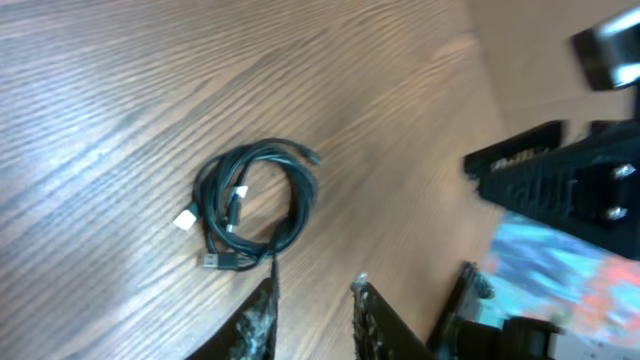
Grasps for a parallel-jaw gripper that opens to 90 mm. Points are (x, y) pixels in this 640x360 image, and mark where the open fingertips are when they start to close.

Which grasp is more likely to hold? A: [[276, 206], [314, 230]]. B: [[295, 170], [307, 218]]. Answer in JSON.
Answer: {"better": "A", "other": "finger_hits_object"}

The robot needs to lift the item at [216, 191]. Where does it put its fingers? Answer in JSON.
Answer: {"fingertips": [[278, 198], [313, 230]]}

